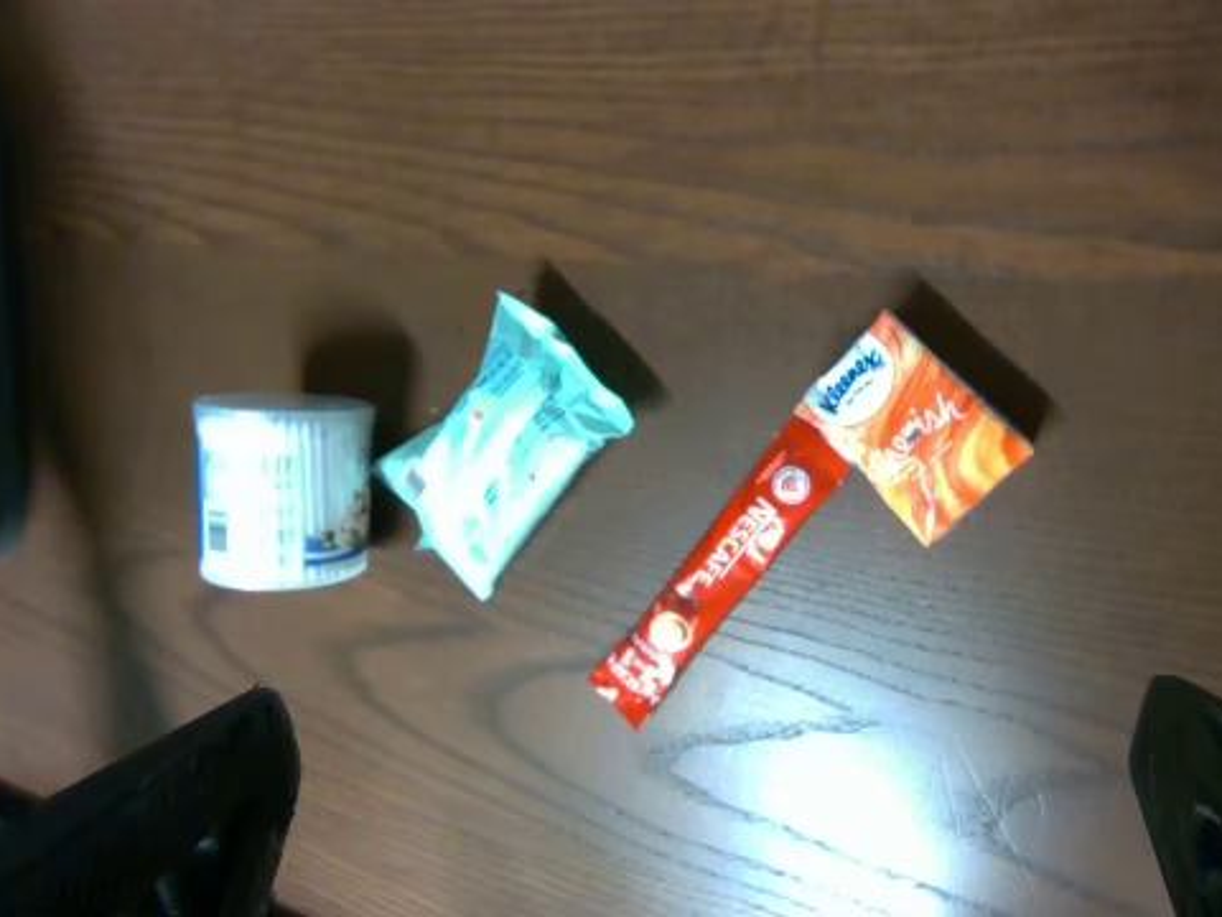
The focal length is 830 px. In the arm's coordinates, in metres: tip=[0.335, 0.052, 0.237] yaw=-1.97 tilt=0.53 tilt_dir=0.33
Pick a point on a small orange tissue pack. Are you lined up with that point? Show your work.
Small orange tissue pack: pixel (902, 419)
Where the gripper would land: (924, 527)
Gap right in the image: about -0.009 m
Gap up in the image: about 0.039 m
Image right, in the arm's axes = (cos(yaw), sin(yaw)) = (cos(-1.97), sin(-1.97)) = (-0.389, -0.921)
Image up, in the arm's axes = (-sin(yaw), cos(yaw)) = (0.921, -0.389)
Move = gap right * image right + gap up * image up = -0.009 * (-0.389, -0.921) + 0.039 * (0.921, -0.389) = (0.039, -0.007) m
Target = tip + move = (0.335, 0.052) + (0.039, -0.007) = (0.374, 0.045) m
Distance to move = sqrt(0.039^2 + (-0.007)^2) = 0.040 m
Lined up (within 0.02 m)? 0.040 >= 0.02, so no
